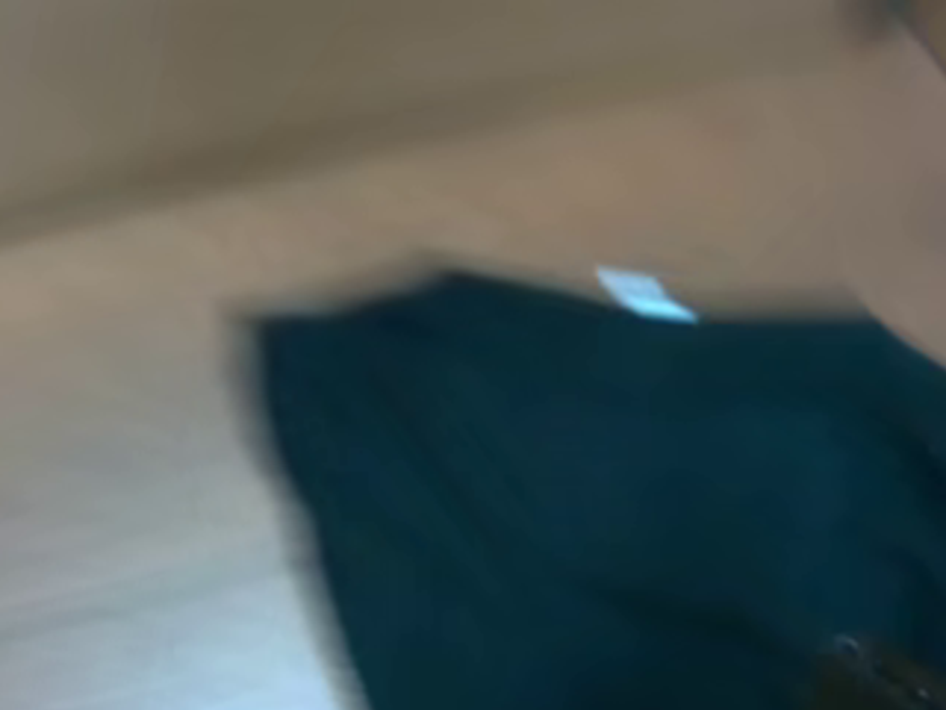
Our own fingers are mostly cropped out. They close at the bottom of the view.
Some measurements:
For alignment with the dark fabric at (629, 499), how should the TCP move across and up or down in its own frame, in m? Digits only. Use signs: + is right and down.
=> (0.102, 0.135)
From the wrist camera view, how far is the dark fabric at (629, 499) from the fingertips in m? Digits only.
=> 0.285
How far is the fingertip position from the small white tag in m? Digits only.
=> 0.333
